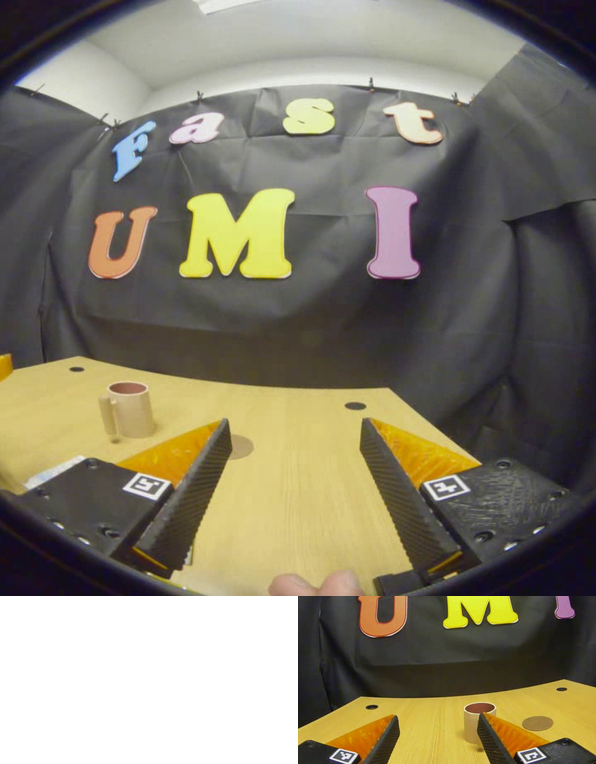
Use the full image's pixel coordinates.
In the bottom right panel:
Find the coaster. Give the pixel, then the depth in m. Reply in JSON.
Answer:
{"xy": [537, 723], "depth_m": 0.356}

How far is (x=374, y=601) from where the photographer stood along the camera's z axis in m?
0.62

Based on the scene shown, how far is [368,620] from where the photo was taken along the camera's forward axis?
636 mm

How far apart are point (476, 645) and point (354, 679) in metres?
0.60

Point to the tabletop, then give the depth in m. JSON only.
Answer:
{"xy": [432, 763], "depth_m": 0.273}

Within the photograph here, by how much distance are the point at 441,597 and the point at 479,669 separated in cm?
39.6

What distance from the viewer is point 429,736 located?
37.5 centimetres

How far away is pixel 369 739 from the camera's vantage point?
0.335 feet

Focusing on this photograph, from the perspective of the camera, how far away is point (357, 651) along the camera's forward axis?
2.163 feet

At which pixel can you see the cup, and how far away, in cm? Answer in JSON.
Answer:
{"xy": [471, 725], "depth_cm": 32.5}

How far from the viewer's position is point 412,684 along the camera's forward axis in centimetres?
70.4

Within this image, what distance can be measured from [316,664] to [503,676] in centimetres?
88.2

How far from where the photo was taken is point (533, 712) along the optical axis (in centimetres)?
42.2

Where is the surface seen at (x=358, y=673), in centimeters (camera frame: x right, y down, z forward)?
(-41.5, -2.0, 68.1)

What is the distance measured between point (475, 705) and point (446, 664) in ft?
1.18

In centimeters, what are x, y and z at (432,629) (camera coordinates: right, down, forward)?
(-6.1, -24.0, 65.1)

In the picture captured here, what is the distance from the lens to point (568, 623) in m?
0.60
